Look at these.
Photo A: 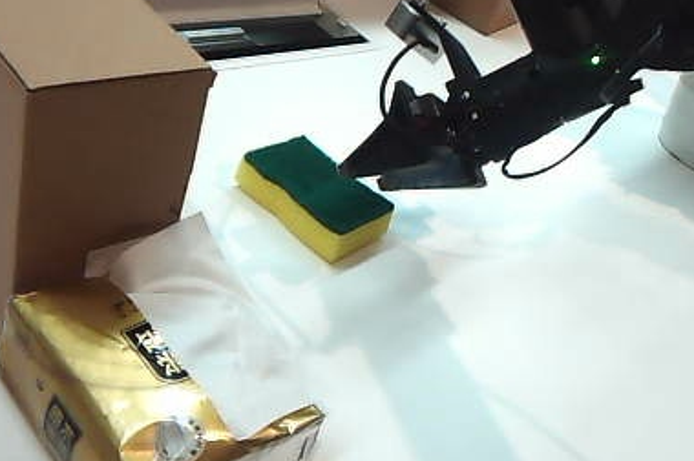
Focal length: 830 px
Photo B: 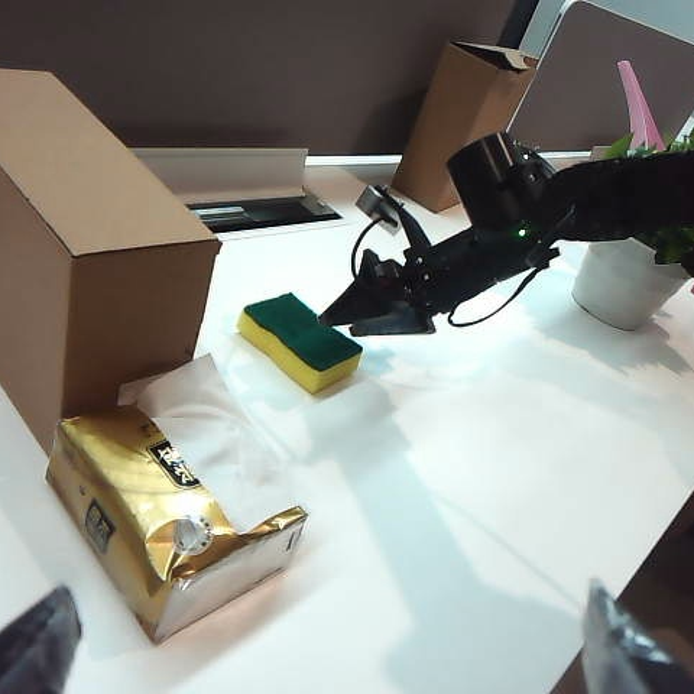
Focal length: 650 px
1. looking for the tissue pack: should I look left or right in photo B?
Left
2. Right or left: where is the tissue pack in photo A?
Left
